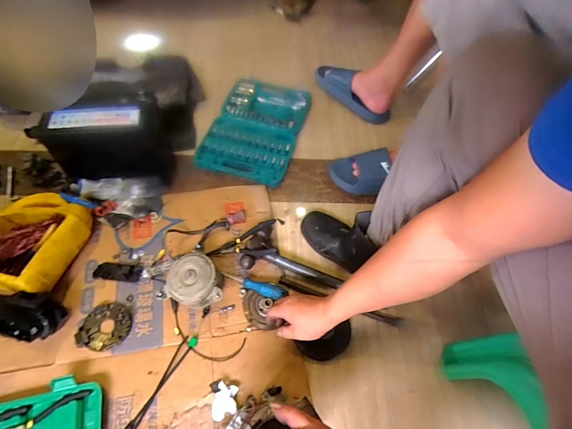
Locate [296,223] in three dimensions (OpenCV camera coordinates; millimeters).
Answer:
(25, 24, 823)

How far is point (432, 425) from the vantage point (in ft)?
1.977

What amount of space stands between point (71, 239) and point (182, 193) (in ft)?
0.890

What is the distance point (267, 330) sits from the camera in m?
0.653

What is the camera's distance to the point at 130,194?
2.551ft

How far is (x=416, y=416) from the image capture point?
0.605m

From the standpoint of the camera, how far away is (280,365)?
2.033 ft

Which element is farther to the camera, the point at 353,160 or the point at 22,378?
the point at 353,160

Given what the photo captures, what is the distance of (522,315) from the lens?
38.2 centimetres

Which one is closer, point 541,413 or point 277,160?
point 541,413

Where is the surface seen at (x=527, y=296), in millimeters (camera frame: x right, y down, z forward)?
(276, 94, 382)

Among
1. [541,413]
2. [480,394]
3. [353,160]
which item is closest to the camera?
[541,413]

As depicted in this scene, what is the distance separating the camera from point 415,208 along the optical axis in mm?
508

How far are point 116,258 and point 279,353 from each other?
414mm

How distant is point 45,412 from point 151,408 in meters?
0.174

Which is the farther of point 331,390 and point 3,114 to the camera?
point 3,114

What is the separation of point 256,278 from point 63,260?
401 mm

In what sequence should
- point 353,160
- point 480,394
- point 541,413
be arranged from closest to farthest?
point 541,413, point 480,394, point 353,160

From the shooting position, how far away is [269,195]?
2.809 ft

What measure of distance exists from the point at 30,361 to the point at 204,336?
0.324 meters

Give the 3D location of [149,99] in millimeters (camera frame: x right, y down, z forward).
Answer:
(-307, -257, 706)

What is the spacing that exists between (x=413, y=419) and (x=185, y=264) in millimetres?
521

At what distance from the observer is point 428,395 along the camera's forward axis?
63.1 centimetres
